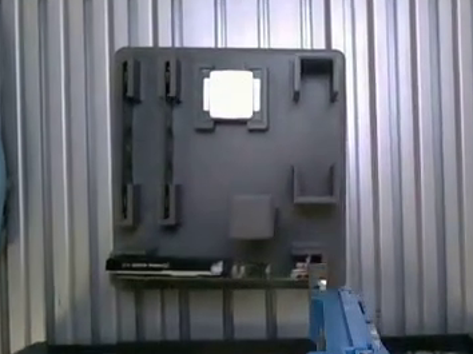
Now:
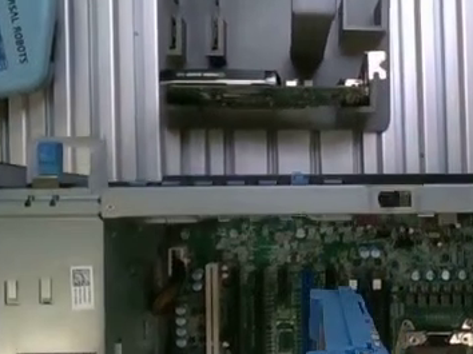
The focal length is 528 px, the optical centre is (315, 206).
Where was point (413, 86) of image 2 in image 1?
[370, 239]
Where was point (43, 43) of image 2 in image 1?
out of view
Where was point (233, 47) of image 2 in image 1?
[186, 213]
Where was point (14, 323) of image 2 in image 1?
out of view
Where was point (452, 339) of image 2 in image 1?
out of view
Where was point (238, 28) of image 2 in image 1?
[191, 190]
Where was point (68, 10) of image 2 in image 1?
[21, 170]
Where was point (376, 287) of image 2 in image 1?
out of view
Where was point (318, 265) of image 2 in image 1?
out of view
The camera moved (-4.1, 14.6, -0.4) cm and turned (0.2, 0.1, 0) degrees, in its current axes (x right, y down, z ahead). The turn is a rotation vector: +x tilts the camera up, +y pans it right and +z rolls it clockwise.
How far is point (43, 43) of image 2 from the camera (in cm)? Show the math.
In image 1: out of view, so can't triangulate
Depth: about 43.4 cm
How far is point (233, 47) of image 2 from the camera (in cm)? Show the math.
In image 1: (186, 213)
Lens distortion: small
Corrected for the turn = (186, 213) rotated by (-0.2, -0.1, 0) degrees = (185, 215)
Disparity in y = 215 - 47 = 168 px
Pixels from centre = 215 - 206 = 9 px
Depth = (focal length * move down - pixels from centre * move ahead) / disparity = (528 * 14.6 - 9 * (-0.4)) / 168 = (7708.8 - (-3.6)) / 168 = 7712.4 / 168 = 45.9 cm
